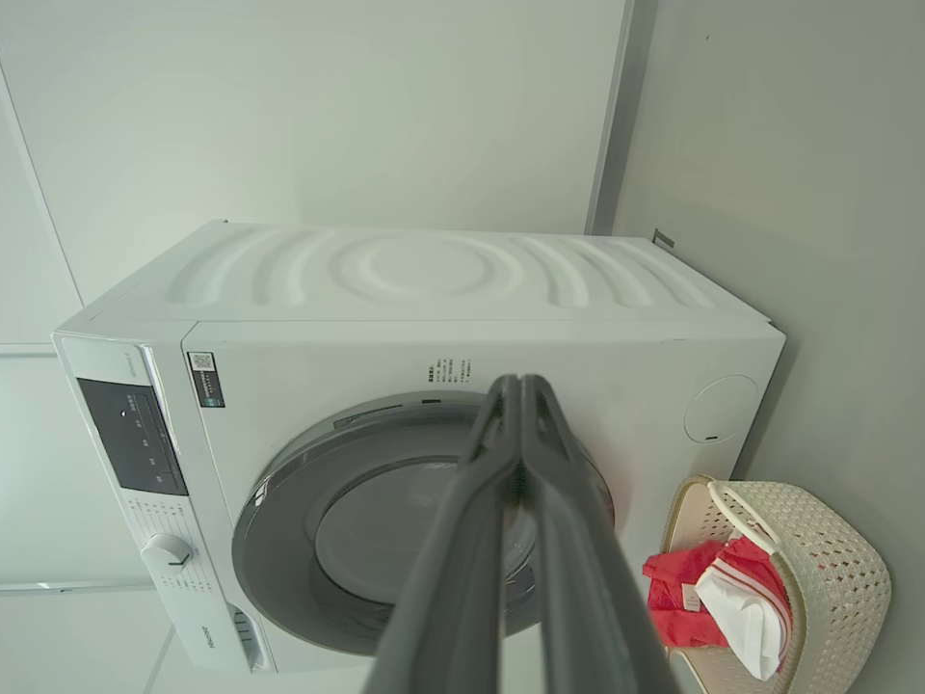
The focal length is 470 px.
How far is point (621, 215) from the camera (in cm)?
122.6
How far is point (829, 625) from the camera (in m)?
0.453
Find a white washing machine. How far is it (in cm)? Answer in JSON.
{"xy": [283, 364], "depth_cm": 49.4}
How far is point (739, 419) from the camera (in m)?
0.653
